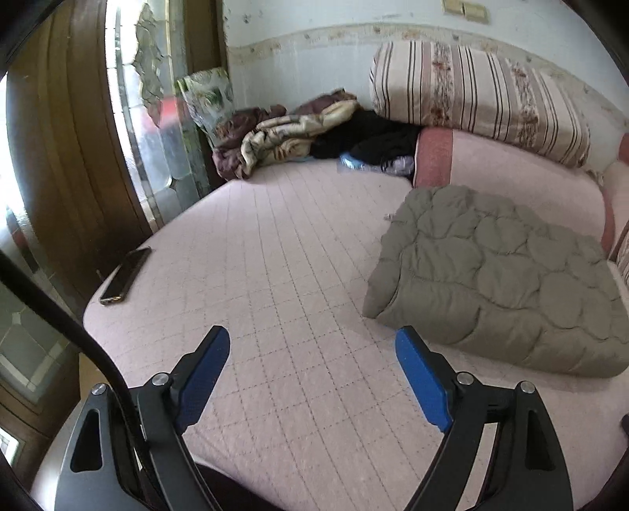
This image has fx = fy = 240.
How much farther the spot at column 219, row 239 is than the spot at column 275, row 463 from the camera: 30.0cm.
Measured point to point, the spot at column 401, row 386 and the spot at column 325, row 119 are 76.2cm apart.
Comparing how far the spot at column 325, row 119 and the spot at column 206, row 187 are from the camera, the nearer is the spot at column 325, row 119.
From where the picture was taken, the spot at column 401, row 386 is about 23.2cm away.
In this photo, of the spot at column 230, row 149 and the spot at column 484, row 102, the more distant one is the spot at column 230, row 149.
